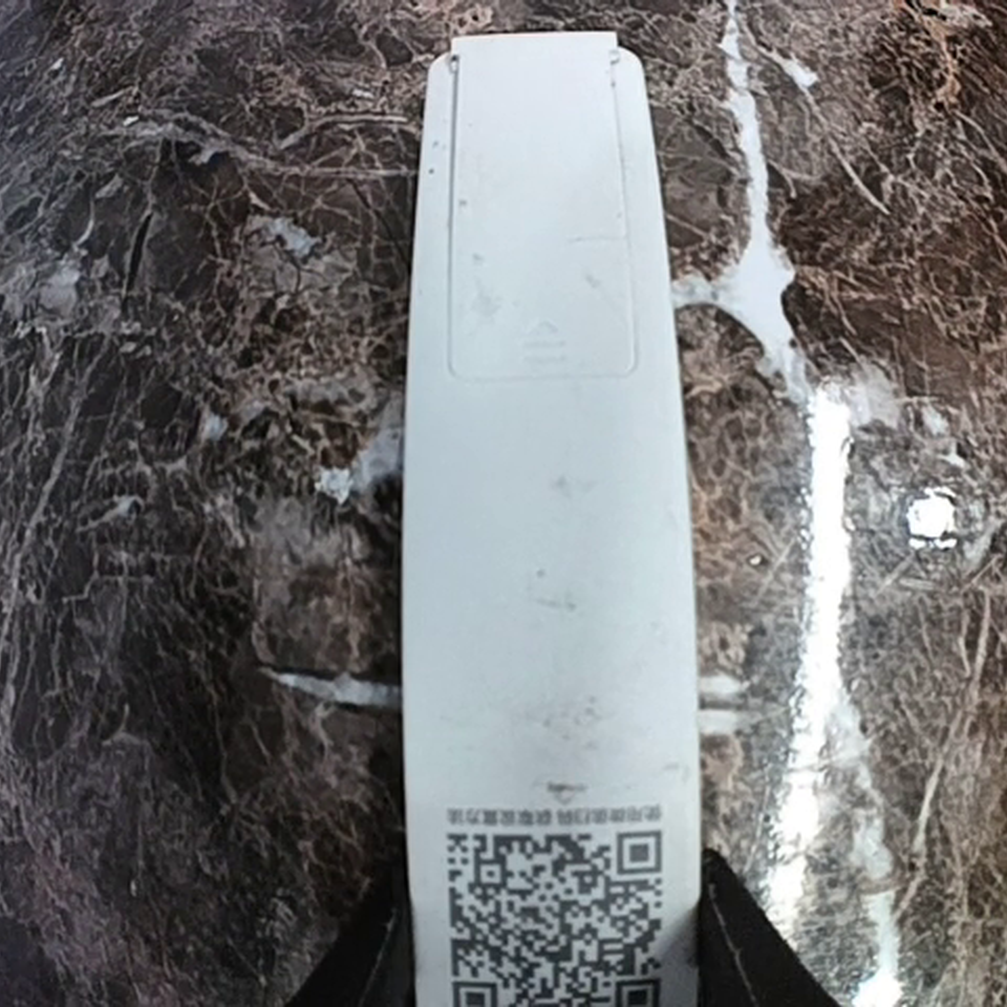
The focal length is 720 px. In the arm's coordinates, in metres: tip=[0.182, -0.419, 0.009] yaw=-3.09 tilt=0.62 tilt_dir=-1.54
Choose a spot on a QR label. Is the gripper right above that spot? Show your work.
QR label: pixel (554, 911)
Going straight down, the gripper lands at: (557, 879)
Error right in the picture ≈ -0.001 m
Error up in the picture ≈ 0.003 m
Picture right, in the arm's axes = (cos(yaw), sin(yaw)) = (cos(-3.09), sin(-3.09)) = (-0.999, -0.052)
Picture up, in the arm's axes = (-sin(yaw), cos(yaw)) = (0.052, -0.999)
Move = error right × picture right + error up × picture up = -0.001 × (-0.999, -0.052) + 0.003 × (0.052, -0.999) = (0.001, -0.003) m
New position = tip + move = (0.182, -0.419) + (0.001, -0.003) = (0.183, -0.422) m
Length of the move = √(0.001² + (-0.003)²) = 0.003 m
Lined up (within 0.02 m)? 0.003 < 0.02, so yes
